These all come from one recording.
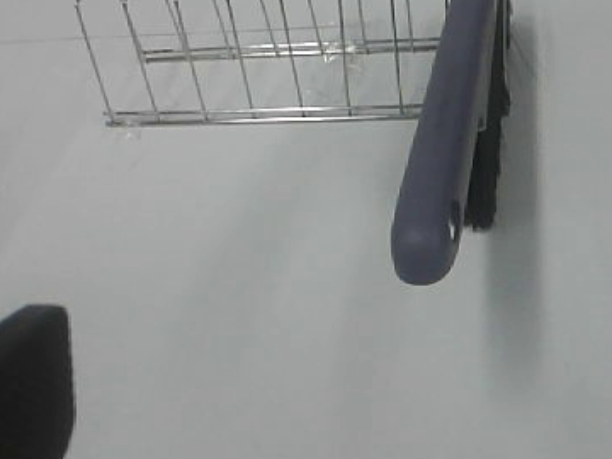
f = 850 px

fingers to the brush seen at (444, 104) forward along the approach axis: 30.2 cm
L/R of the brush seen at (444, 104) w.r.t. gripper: Right
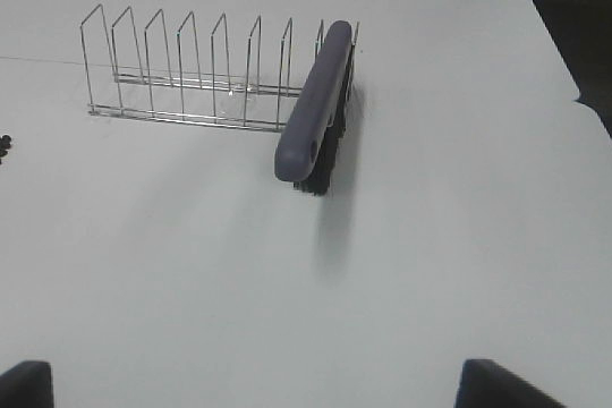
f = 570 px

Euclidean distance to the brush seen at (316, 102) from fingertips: 37.4 cm
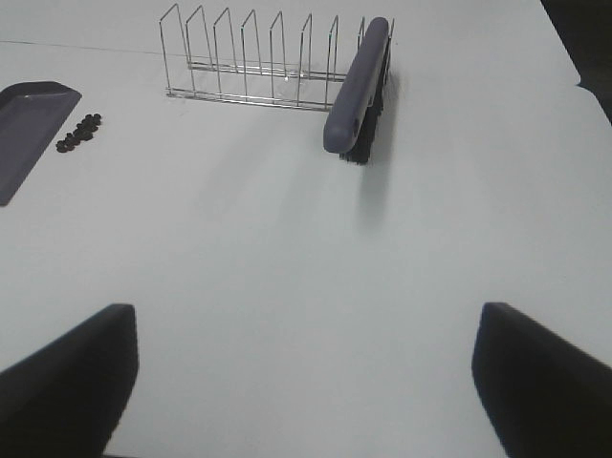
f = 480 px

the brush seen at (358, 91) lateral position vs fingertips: 5.6 cm right
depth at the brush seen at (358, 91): 45.0 cm
